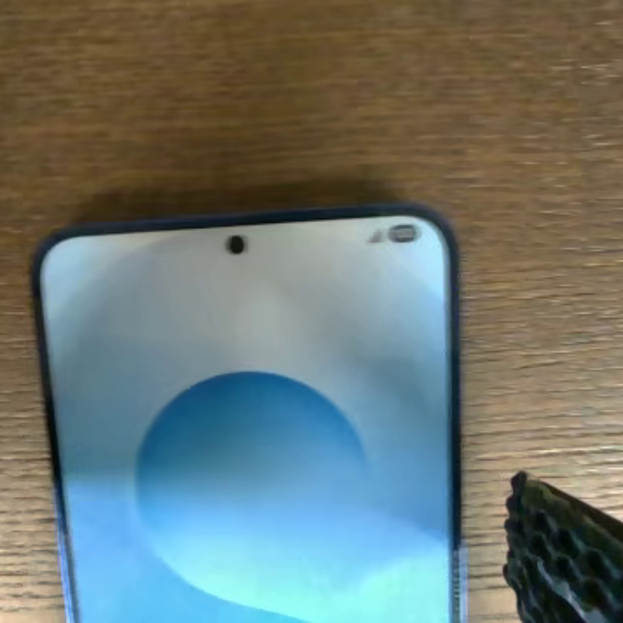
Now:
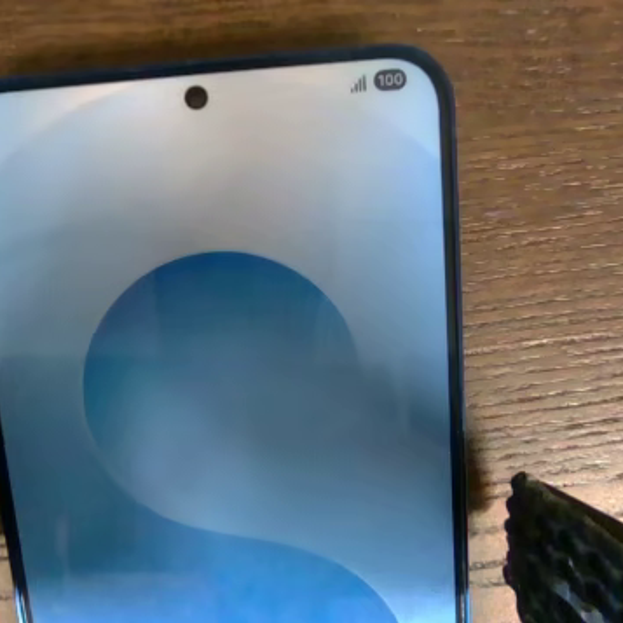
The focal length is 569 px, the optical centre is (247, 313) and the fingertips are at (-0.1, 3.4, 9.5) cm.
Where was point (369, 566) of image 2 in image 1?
out of view
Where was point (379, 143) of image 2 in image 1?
[395, 286]
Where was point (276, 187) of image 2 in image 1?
[302, 320]
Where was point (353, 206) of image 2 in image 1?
[367, 339]
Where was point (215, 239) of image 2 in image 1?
[248, 361]
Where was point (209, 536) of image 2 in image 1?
[238, 607]
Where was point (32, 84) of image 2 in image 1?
[102, 230]
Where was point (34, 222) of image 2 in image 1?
[102, 342]
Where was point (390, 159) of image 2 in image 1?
[401, 300]
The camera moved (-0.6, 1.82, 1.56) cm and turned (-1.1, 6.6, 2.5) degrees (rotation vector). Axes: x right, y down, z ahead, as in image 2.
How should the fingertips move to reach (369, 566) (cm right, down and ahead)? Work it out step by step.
Same point in image 1: out of view, so can't triangulate
Estimated depth ≈ 9.6 cm
Right of the camera = (x − centre x) × depth ÷ focal length = (369 − 247) × 9.6 ÷ 569 = 2.1 cm
Down from the camera = (y − centre y) × depth ÷ focal length = (566 − 313) × 9.6 ÷ 569 = 4.3 cm
From the fingertips = (right, down, depth) − fingertips = (2.1, 4.3, 9.6) − (-0.1, 3.4, 9.5) = (2.2, 0.9, 0.1) cm
Between the fingers? maybe
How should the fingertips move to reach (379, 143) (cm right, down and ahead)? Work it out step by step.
Same point in image 1: (395, 286)
Lens distortion: small
Corrected for the turn = (395, 286) rotated by (1.1, -6.6, -2.5) degrees = (325, 271)
Parallax in y = 271 − 143 = 128 px
Pixels from centre = 271 − 313 = -42 px
Depth = (focal length × move down − pixels from centre × move ahead) ÷ parallax = (569 × 1.82 − (-42) × 1.56) ÷ 128 = (1035.58 − (-65.52)) ÷ 128 = 1101.1 ÷ 128 = 8.6 cm
Right of the camera = (x − centre x) × depth ÷ focal length = (379 − 247) × 8.6 ÷ 569 = 2.0 cm
Down from the camera = (y − centre y) × depth ÷ focal length = (143 − 313) × 8.6 ÷ 569 = -2.6 cm
From the fingertips = (right, down, depth) − fingertips = (2.0, -2.6, 8.6) − (-0.1, 3.4, 9.5) = (2.1, -6.0, -0.9) cm
Between the fingers? no
